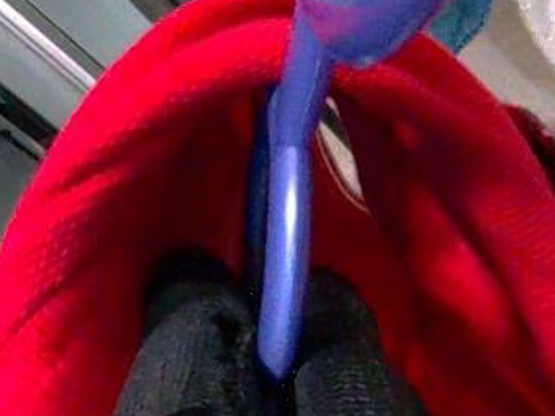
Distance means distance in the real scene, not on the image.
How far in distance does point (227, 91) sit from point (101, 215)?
24 mm

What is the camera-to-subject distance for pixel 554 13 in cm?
69.6

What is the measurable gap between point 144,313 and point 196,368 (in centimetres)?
2.5

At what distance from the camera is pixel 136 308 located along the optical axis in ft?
0.308

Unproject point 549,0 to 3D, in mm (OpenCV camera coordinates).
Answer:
(272, -210, 691)

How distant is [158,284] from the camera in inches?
3.46

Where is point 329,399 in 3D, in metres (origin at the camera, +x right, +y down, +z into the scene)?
(0.005, 0.019, 0.065)

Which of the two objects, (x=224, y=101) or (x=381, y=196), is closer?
(x=224, y=101)

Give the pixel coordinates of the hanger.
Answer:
[327, 58]

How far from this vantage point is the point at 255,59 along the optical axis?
8.0cm

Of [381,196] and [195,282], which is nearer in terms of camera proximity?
[195,282]

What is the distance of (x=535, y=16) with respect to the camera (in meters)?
0.677

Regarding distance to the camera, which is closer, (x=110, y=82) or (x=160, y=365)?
(x=160, y=365)

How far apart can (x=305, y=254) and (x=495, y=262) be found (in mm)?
35

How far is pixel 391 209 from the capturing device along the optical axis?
10.8 cm

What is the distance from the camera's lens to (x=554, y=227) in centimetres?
8.7

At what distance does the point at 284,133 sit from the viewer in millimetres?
72

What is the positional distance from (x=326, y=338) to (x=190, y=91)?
0.114ft
